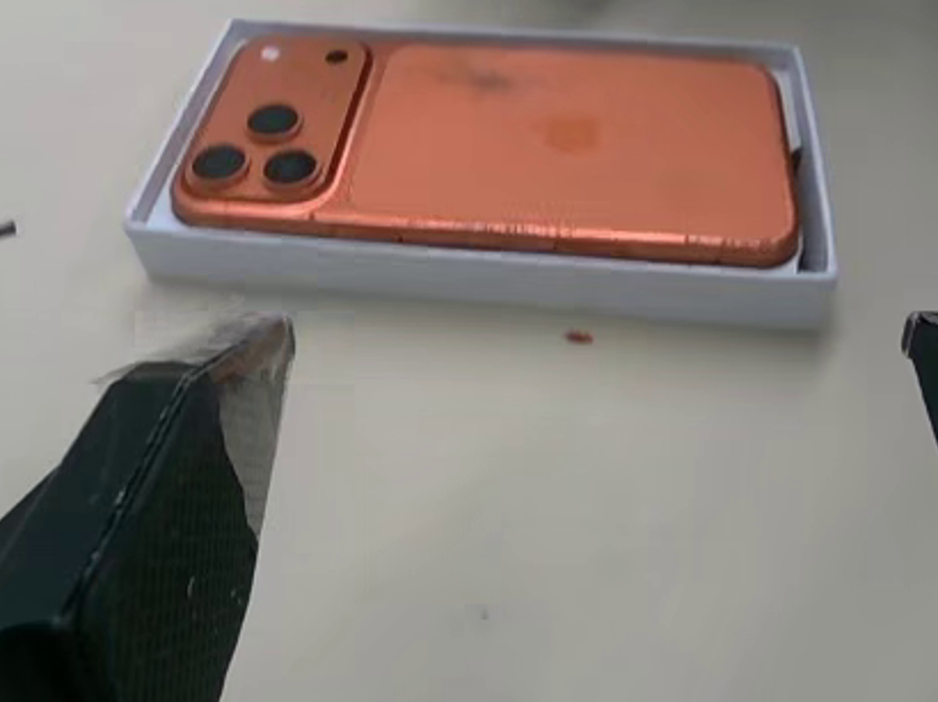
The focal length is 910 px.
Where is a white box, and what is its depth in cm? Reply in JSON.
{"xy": [792, 296], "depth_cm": 20.6}
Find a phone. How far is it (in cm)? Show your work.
Location: (579, 149)
Edges: (199, 124), (791, 163)
Size in the image = √((791 − 199)² + (163 − 124)²) = 593 px
True size ≈ 15.5 cm
Depth = focal length × true size ÷ size in the image = 910 × 15.5 ÷ 593 = 23.8 cm
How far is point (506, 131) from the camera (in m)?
0.239
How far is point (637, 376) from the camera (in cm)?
20.3
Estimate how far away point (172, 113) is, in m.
0.257
